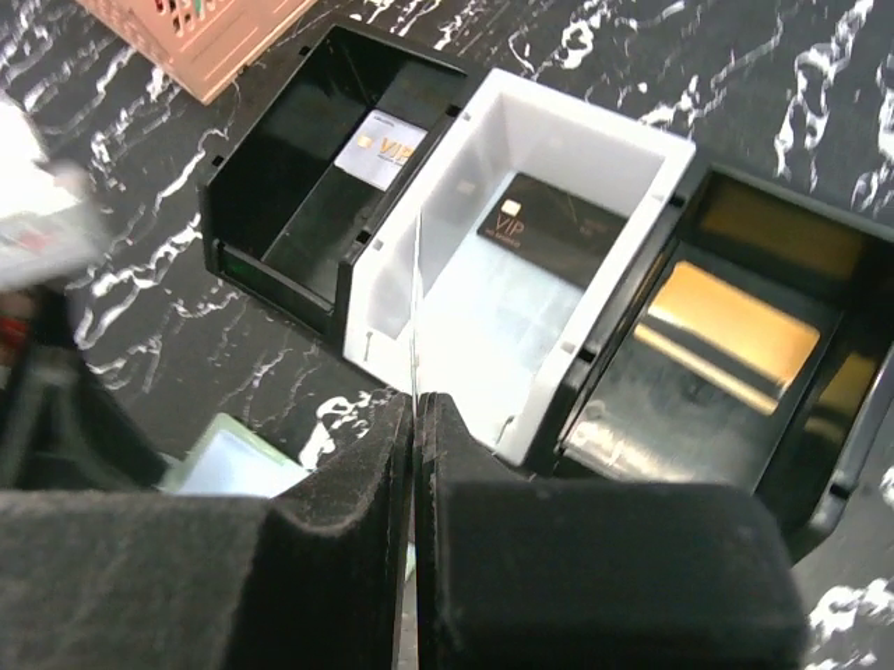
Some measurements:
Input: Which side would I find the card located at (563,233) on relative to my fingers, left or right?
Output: right
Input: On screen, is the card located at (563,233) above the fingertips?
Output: yes
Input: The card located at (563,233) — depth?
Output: 35.1cm
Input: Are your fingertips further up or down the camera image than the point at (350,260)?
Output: down
